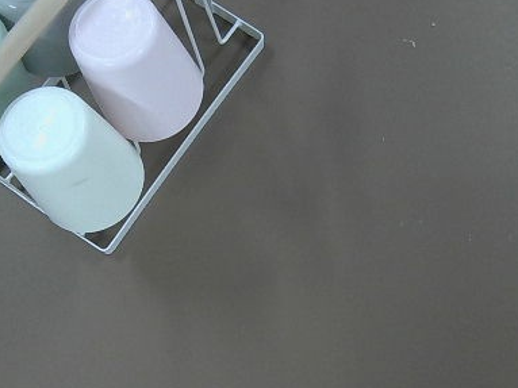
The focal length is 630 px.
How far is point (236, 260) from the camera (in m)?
0.505
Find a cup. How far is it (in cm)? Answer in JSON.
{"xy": [76, 166], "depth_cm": 36.9}
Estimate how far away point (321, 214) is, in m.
0.511
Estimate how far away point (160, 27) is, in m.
0.380
